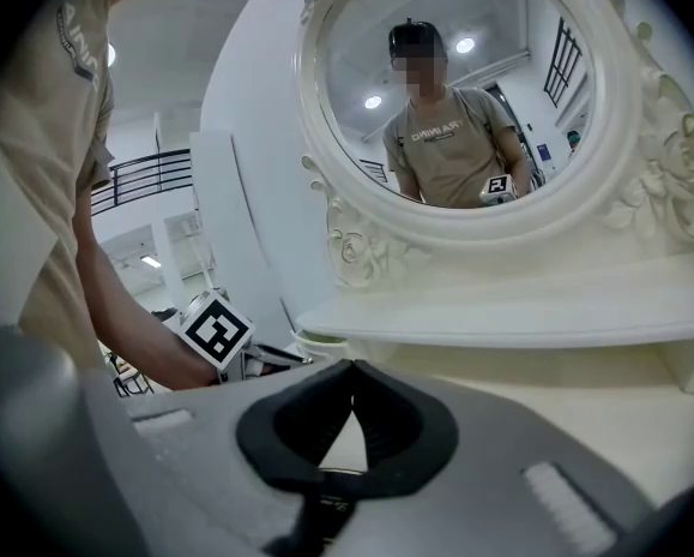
Q1. What's the z-distance of the point at (468,285) from the camera?
[1] 367 mm
[2] 616 mm
[3] 219 mm
A1. 3

Q2. What's the distance from my viewpoint to the point at (410,304)?
[1] 595 mm
[2] 247 mm
[3] 383 mm
[4] 159 mm
A2. 2

Q3. How far into the scene is the point at (320,210), counting from the camera?
[1] 230 mm
[2] 480 mm
[3] 159 mm
[4] 332 mm
A3. 2

Q4. Tell me the distance from the viewpoint to the point at (363,305).
[1] 309 mm
[2] 616 mm
[3] 1229 mm
[4] 2450 mm
A4. 1

